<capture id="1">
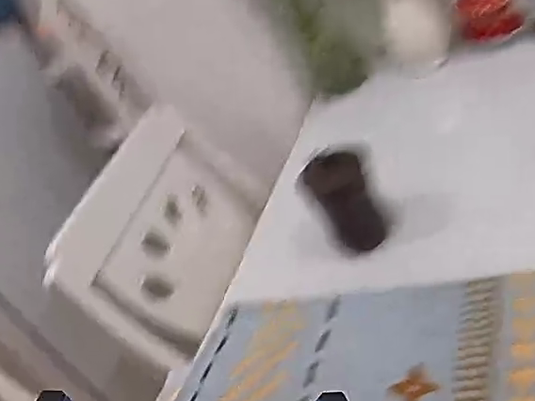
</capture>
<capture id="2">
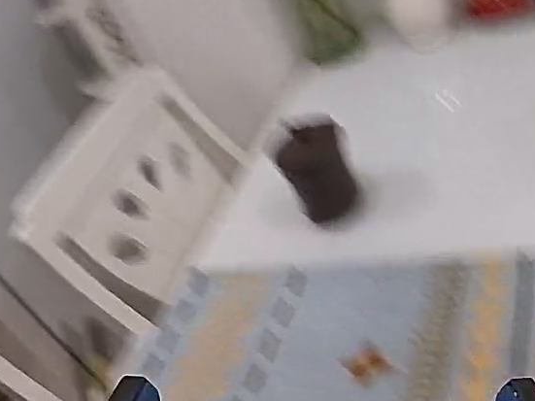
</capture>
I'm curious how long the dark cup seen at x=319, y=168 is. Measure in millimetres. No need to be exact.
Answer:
118
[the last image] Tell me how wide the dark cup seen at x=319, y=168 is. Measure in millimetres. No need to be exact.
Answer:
64
